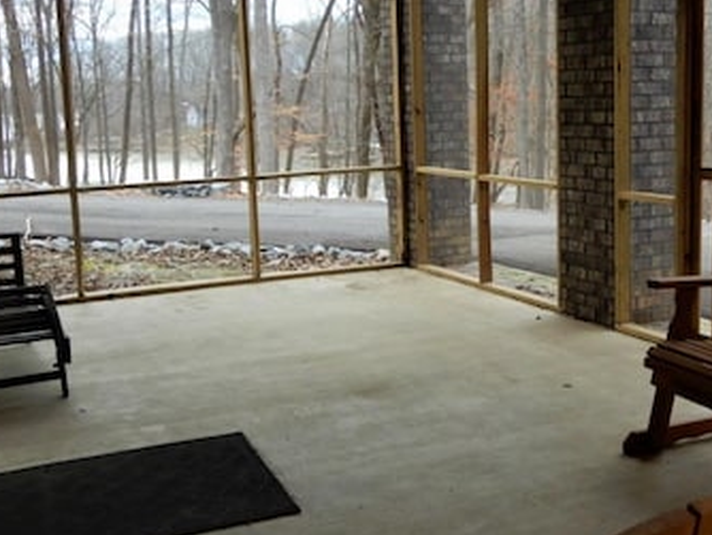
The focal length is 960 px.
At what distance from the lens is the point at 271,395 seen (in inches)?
184

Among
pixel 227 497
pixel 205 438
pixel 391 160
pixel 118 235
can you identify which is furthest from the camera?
pixel 118 235

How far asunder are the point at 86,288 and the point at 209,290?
1.12m

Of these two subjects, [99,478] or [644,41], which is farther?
[644,41]

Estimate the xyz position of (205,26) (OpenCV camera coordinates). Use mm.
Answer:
(-1323, -2140, 8610)

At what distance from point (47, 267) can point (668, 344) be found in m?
6.47

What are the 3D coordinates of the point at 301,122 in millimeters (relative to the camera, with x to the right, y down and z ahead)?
(-548, -1488, 9884)

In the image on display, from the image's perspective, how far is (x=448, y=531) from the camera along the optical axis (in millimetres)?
3108

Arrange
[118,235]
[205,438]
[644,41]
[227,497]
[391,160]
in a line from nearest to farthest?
[227,497], [205,438], [644,41], [391,160], [118,235]

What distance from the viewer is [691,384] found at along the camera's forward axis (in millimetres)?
3261

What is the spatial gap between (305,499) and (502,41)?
672 cm

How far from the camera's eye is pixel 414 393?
458 cm

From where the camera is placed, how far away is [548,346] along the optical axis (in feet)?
17.4

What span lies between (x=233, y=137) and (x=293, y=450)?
569 cm

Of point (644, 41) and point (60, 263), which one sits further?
point (60, 263)

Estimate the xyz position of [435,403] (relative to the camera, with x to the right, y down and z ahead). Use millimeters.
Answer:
(370, 625, 4406)

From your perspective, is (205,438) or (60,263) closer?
(205,438)

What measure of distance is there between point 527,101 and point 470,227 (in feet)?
4.66

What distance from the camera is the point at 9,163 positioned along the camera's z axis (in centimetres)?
785

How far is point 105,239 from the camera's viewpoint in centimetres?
959

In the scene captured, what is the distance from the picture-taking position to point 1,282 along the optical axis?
5.73 meters

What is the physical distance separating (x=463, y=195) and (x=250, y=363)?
10.1 feet

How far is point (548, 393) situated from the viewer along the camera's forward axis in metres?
4.48
